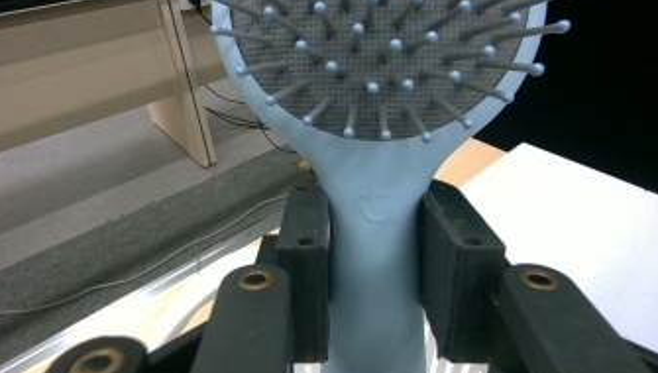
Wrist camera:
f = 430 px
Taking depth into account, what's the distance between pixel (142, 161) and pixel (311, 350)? ~1.93 m
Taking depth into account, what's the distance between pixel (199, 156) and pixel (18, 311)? ~0.80 m
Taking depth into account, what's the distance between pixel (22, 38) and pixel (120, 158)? ~0.73 m
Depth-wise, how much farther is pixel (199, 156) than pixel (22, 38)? ~0.56 m
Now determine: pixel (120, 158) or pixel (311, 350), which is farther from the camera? Pixel (120, 158)
